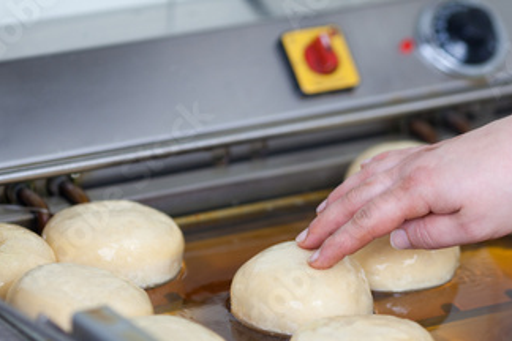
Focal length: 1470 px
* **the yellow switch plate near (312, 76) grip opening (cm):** 5.4
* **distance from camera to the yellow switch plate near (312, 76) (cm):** 114.7
